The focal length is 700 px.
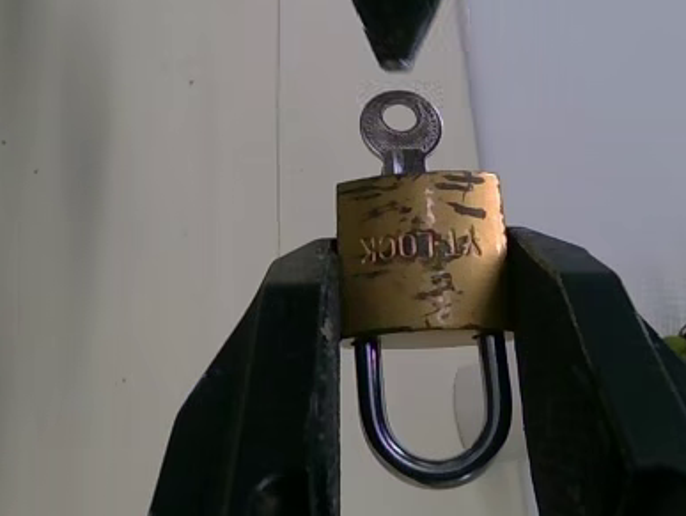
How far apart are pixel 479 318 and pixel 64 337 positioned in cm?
16.8

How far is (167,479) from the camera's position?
0.065 meters

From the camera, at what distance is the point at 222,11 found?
33.6 cm

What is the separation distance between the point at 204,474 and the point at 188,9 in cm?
28.6

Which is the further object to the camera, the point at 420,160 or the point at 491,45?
the point at 491,45

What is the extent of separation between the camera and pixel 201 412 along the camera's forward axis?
70 mm

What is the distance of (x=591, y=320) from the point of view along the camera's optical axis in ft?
0.240

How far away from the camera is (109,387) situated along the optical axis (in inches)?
9.19

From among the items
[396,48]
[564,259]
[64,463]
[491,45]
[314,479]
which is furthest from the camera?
[491,45]

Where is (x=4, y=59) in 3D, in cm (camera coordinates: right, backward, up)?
(-10.8, -21.9, 6.3)

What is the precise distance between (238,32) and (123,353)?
0.592ft

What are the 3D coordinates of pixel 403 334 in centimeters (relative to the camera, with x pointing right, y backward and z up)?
(0.8, -9.2, -1.0)

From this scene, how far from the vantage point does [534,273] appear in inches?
3.44

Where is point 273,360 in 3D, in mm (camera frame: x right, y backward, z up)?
(-7, -72, -10)

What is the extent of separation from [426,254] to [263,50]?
0.297 m

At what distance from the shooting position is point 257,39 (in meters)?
0.361

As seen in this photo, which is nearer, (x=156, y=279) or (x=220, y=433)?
(x=220, y=433)

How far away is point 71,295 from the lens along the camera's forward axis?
22.7 cm

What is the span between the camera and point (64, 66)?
9.46 inches

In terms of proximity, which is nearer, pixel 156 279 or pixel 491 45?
pixel 156 279

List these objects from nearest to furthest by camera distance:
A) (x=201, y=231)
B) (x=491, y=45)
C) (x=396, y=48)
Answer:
(x=396, y=48) < (x=201, y=231) < (x=491, y=45)

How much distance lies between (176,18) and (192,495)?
27.7cm
